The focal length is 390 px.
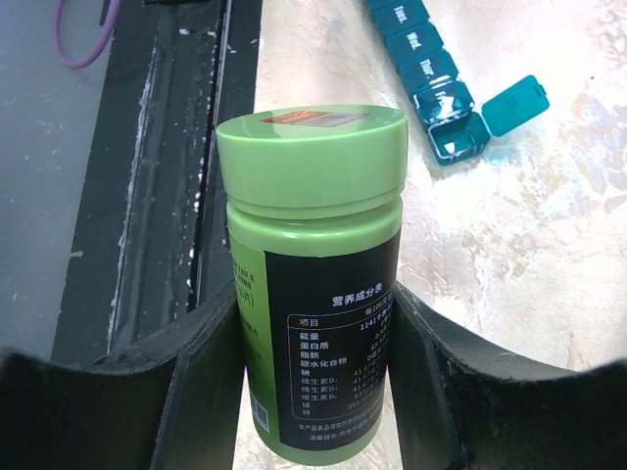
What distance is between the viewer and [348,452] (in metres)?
0.126

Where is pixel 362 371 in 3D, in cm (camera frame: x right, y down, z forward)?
(1.2, 3.8, 11.2)

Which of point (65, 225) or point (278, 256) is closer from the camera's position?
point (278, 256)

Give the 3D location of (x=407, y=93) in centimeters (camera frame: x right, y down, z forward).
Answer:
(6.8, -11.7, 30.3)

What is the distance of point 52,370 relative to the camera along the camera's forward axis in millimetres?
41

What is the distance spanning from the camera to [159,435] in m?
0.064

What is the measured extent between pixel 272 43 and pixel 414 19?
5.06 inches

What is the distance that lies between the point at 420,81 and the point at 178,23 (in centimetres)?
24.5

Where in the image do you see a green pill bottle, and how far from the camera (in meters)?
(313,295), 0.095 meters

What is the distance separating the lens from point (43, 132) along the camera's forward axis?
361mm

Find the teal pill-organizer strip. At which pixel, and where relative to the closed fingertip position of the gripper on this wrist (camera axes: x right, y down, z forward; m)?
(441, 79), offset (0.092, -0.139, 0.139)

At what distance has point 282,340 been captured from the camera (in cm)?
10.3

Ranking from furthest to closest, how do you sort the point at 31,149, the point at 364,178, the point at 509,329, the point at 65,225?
1. the point at 31,149
2. the point at 65,225
3. the point at 509,329
4. the point at 364,178

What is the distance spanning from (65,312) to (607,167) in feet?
1.425

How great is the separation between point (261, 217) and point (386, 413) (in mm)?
221

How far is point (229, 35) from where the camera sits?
364 millimetres

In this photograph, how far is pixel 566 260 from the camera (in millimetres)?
266

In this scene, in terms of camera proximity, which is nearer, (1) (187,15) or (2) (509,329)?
(2) (509,329)

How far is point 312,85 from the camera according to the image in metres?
0.335
